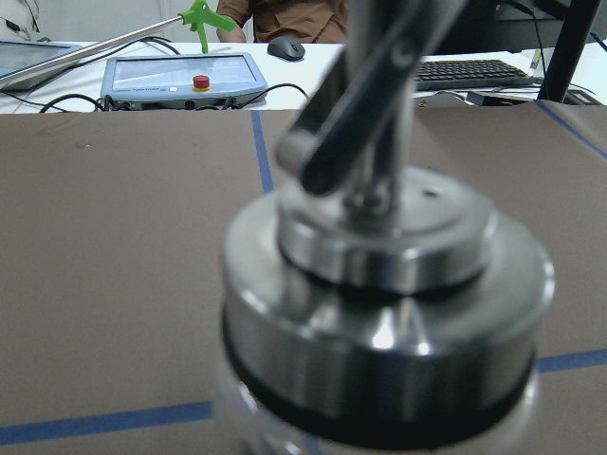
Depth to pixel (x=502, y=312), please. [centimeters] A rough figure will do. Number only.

15

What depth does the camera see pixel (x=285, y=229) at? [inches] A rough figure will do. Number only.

6

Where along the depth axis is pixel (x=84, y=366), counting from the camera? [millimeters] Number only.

251

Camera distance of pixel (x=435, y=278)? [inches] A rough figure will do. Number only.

6

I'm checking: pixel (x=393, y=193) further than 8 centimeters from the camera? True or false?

true

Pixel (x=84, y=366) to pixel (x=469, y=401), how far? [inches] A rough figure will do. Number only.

8

